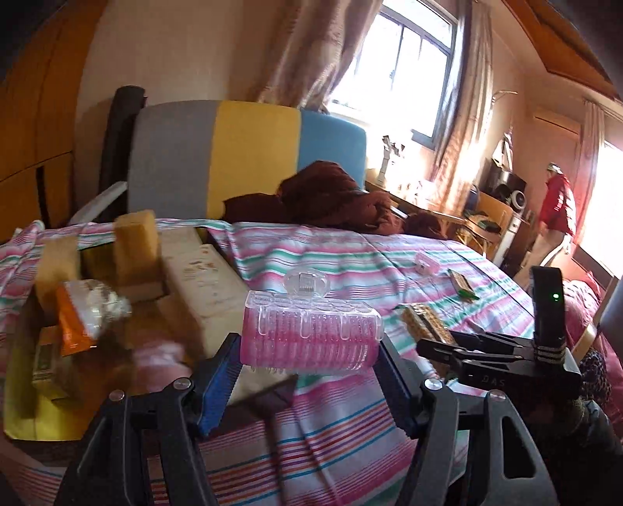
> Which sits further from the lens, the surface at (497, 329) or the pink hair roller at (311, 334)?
The surface at (497, 329)
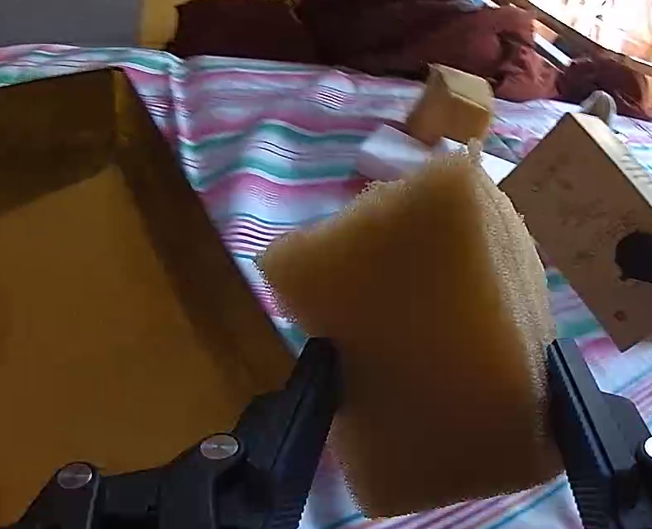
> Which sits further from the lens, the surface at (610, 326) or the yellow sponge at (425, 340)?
The surface at (610, 326)
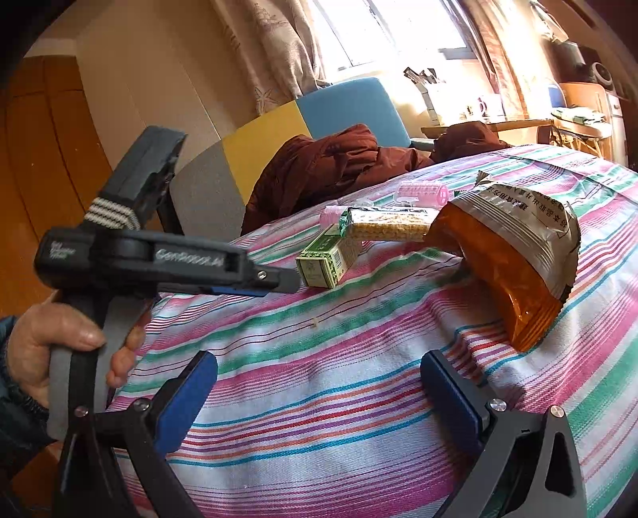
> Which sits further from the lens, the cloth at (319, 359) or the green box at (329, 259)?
The green box
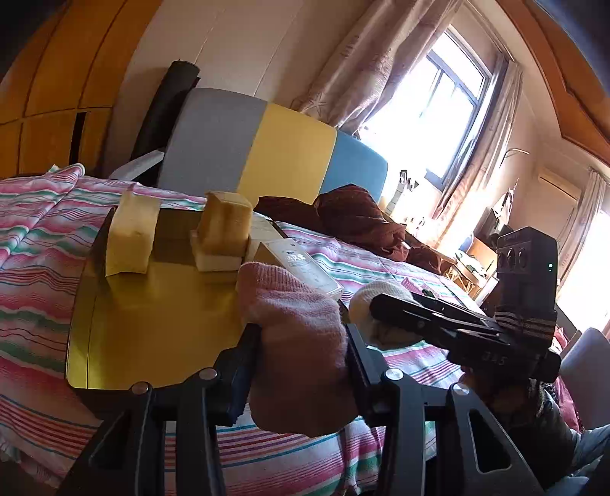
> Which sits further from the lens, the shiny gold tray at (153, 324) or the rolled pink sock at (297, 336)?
The shiny gold tray
